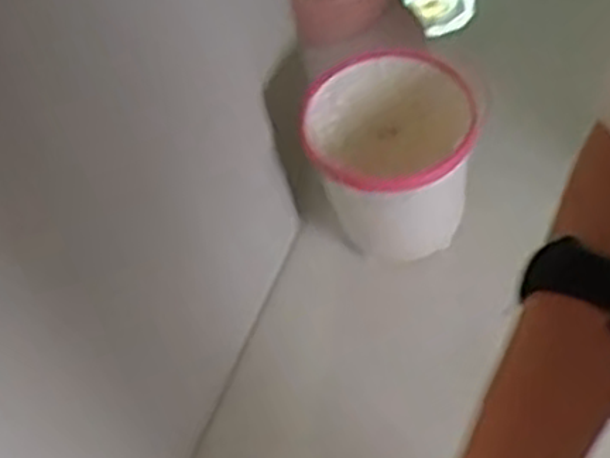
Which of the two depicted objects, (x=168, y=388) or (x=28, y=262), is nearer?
(x=28, y=262)

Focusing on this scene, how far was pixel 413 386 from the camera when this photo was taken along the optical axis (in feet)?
5.195

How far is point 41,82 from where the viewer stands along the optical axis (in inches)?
38.59

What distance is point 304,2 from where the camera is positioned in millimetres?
1645

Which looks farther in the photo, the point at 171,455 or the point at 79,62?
the point at 171,455

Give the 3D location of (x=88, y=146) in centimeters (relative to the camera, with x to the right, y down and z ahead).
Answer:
(-23.8, -9.1, 112.6)

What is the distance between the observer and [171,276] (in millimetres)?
1425

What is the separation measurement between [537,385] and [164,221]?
101.3 centimetres

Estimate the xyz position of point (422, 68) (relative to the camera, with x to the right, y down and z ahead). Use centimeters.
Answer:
(18.1, -24.6, 149.1)

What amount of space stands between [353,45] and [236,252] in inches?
18.64

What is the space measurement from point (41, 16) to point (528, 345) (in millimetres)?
630

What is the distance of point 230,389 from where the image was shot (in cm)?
151.2

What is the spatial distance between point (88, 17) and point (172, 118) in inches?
12.39

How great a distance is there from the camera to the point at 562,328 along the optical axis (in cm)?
39.5

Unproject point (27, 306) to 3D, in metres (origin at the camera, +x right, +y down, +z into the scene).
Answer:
(-0.324, 0.092, 1.198)

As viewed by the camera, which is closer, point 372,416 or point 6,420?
point 6,420

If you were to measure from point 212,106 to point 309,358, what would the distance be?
425mm

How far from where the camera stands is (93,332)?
132.8 centimetres

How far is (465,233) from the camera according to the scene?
59.07 inches

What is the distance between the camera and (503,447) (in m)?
0.379

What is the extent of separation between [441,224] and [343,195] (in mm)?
163

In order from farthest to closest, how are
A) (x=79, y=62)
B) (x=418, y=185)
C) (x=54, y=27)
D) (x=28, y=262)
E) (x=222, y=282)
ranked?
(x=222, y=282) → (x=418, y=185) → (x=28, y=262) → (x=79, y=62) → (x=54, y=27)

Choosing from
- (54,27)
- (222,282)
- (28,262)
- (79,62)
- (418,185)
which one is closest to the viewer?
(54,27)
